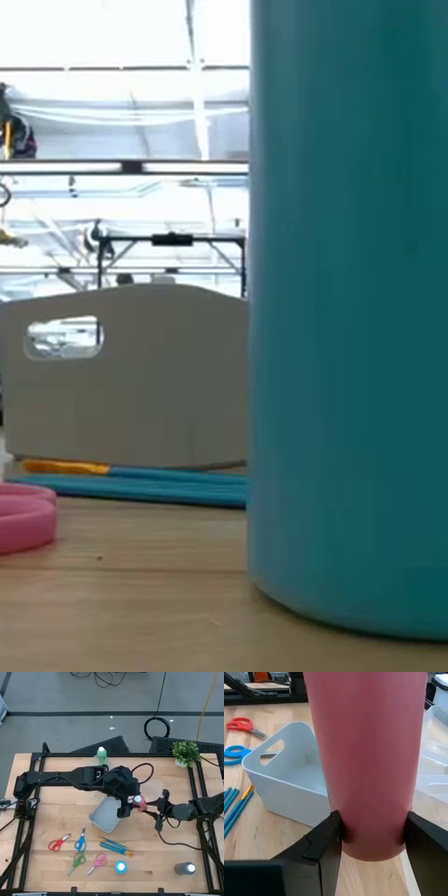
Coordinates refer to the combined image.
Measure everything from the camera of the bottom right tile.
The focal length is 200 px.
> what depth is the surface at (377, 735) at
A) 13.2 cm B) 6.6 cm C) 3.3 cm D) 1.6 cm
B) 6.6 cm
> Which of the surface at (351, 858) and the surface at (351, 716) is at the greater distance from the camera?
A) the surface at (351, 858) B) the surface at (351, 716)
A) the surface at (351, 858)
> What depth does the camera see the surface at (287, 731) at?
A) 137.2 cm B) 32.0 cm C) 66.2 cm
B) 32.0 cm
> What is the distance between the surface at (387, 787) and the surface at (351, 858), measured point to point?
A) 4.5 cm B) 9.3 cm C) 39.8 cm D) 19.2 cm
D) 19.2 cm
